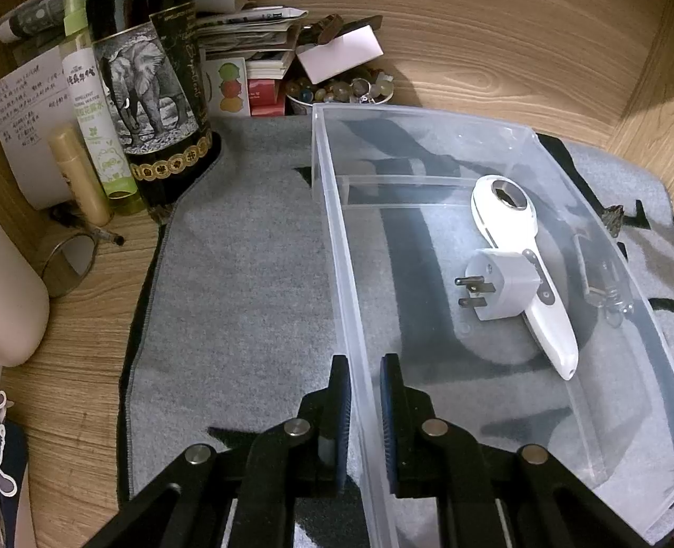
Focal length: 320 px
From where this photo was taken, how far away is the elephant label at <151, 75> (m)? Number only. 0.137
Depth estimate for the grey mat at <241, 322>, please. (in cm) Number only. 17.8
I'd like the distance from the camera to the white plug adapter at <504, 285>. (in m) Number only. 0.154
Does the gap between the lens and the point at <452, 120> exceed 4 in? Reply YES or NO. YES.
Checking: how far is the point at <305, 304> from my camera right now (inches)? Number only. 7.3
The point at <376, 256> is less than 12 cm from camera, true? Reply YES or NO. NO.
